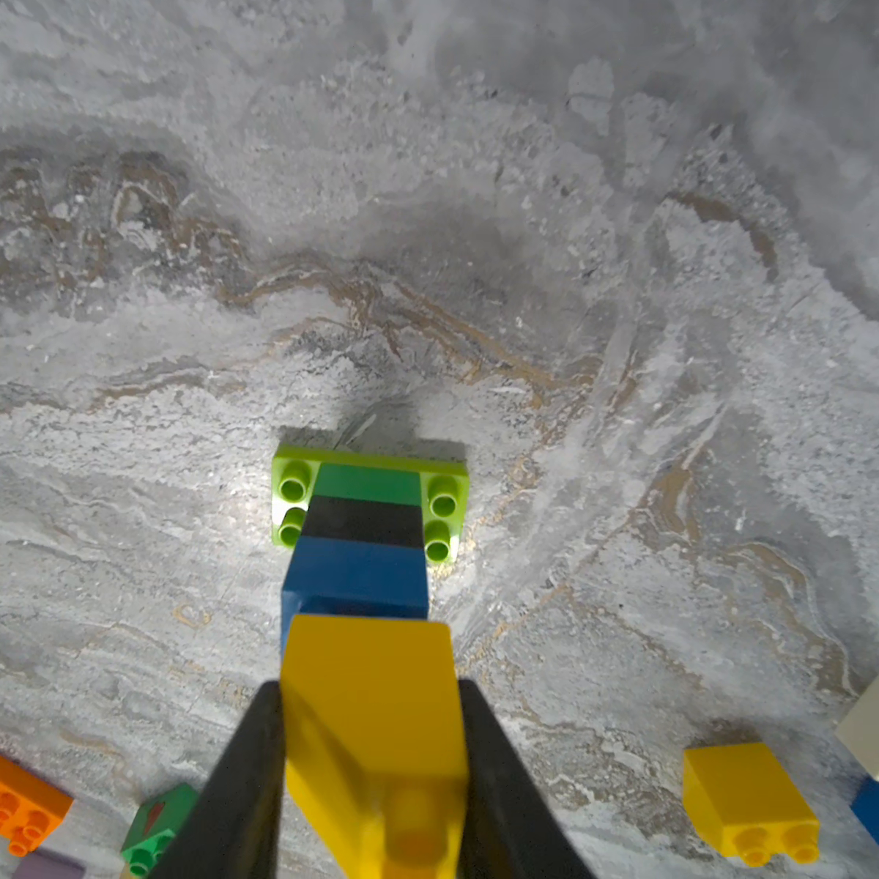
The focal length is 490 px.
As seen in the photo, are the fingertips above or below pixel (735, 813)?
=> above
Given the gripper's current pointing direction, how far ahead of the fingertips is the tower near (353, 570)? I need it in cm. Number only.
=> 2.5
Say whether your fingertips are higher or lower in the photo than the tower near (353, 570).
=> lower
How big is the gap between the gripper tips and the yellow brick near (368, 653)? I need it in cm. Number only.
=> 1.5
